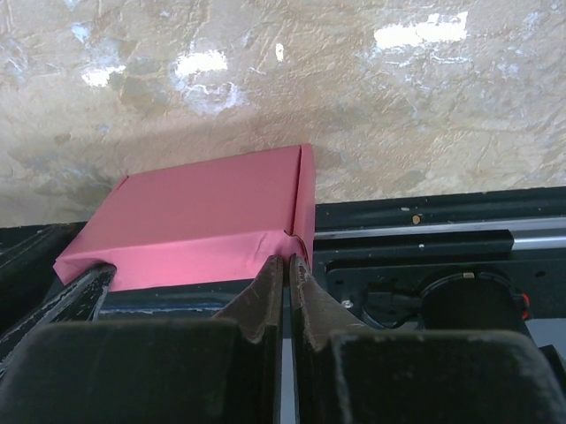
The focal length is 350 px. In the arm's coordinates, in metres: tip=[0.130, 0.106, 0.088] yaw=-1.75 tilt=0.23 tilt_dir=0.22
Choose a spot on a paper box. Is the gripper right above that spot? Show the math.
Paper box: at (207, 221)
Going straight down, the gripper lands at: (300, 164)
Offset right in the picture ≈ -0.039 m
Offset up in the picture ≈ 0.004 m
Picture right, in the arm's axes = (cos(yaw), sin(yaw)) = (cos(-1.75), sin(-1.75)) = (-0.178, -0.984)
Picture up, in the arm's axes = (-sin(yaw), cos(yaw)) = (0.984, -0.178)
Move = offset right · picture right + offset up · picture up = -0.039 · (-0.178, -0.984) + 0.004 · (0.984, -0.178) = (0.011, 0.038) m
New position = tip + move = (0.130, 0.106) + (0.011, 0.038) = (0.141, 0.144) m
Distance to move = √(0.011² + 0.038²) = 0.040 m
Lined up (within 0.02 m)? 0.040 ≥ 0.02, so no
